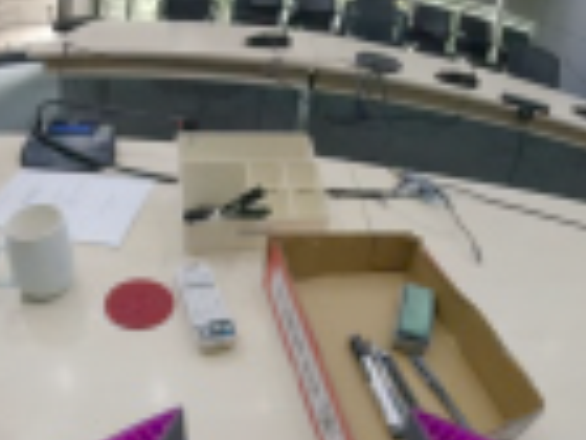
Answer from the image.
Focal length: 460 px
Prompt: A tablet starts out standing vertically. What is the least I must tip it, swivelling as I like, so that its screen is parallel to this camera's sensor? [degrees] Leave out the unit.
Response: 31

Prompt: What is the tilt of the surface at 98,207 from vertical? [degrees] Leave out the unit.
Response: 89

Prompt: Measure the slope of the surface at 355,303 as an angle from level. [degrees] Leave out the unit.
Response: 0

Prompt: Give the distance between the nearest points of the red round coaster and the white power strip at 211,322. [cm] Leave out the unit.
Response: 1.0

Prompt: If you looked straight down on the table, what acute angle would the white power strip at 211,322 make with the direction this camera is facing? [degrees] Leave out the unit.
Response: 29

